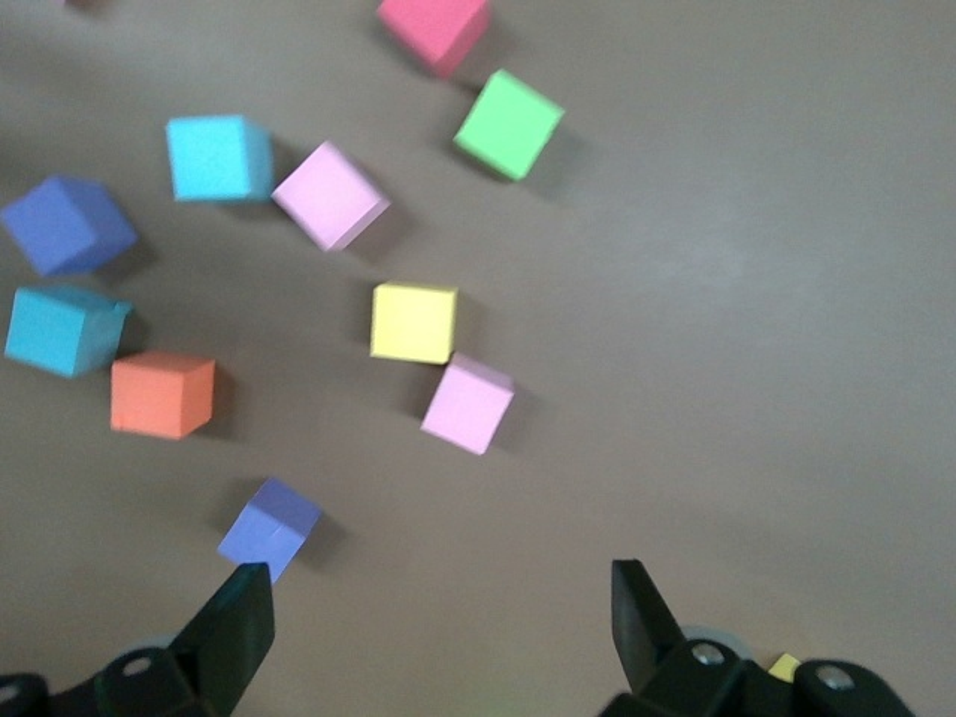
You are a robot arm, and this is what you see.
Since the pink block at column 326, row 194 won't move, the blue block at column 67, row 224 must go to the right in the image to meet it.
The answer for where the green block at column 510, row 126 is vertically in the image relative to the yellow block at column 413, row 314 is up.
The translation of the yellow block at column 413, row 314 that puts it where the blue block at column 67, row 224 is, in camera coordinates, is 28 centimeters to the left, 7 centimeters up and 1 centimeter back.
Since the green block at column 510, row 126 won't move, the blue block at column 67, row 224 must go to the right in the image to meet it.
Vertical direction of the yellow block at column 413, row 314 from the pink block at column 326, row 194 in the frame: down
